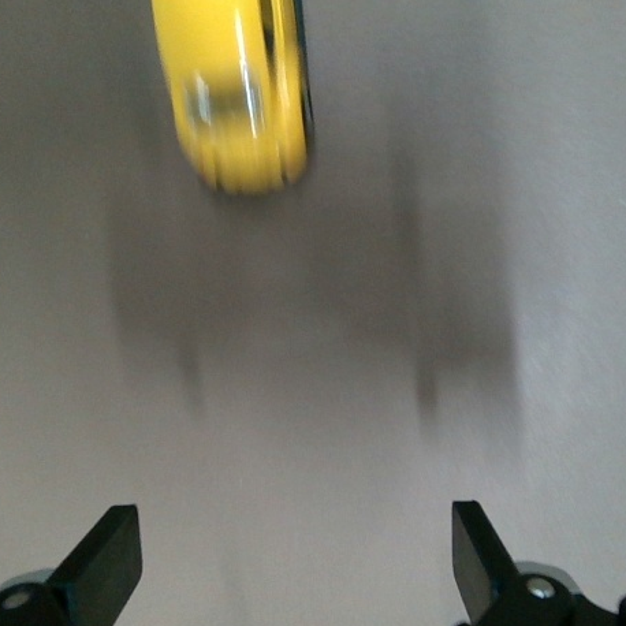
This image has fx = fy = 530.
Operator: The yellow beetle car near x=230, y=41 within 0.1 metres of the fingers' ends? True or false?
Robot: false
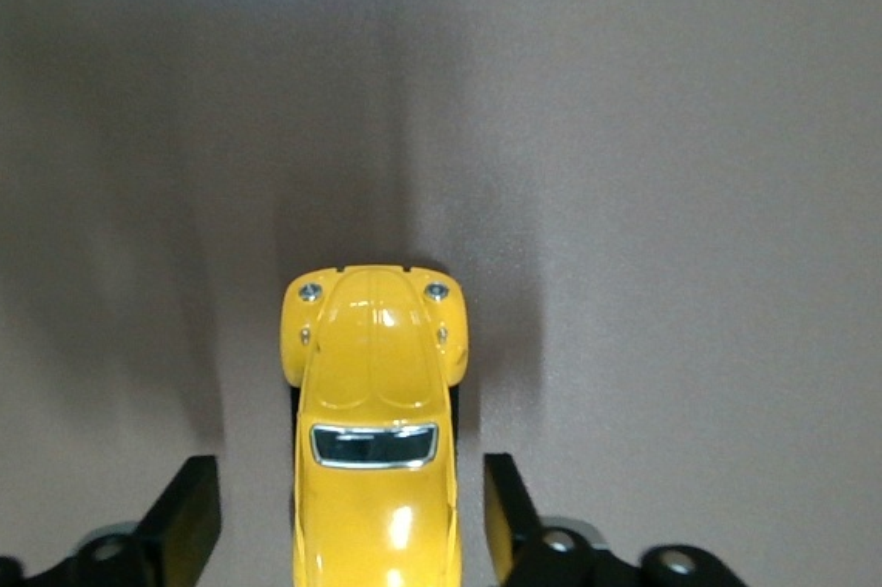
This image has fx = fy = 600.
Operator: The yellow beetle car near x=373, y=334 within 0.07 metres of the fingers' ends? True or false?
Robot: true
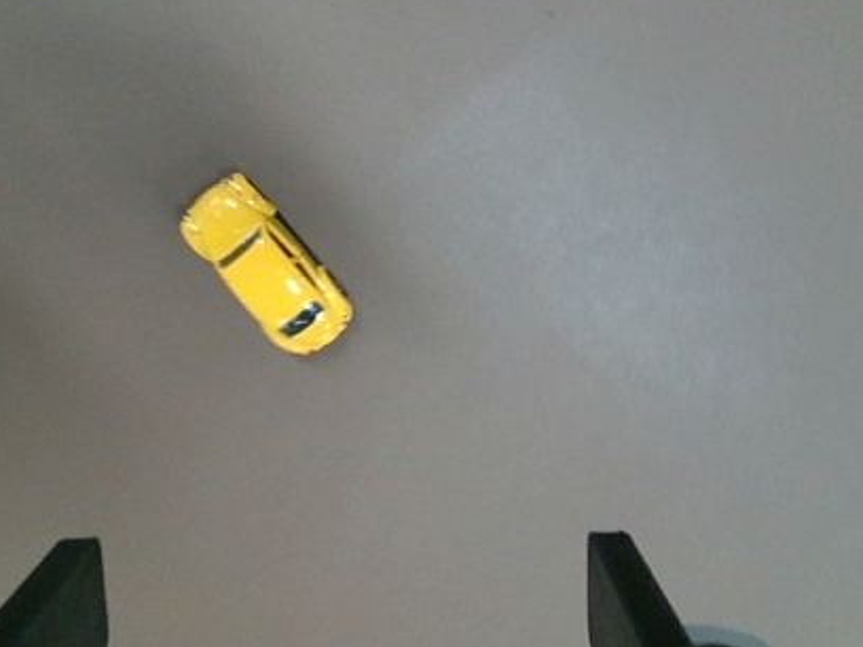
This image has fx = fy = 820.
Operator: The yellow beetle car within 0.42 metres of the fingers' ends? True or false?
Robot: true
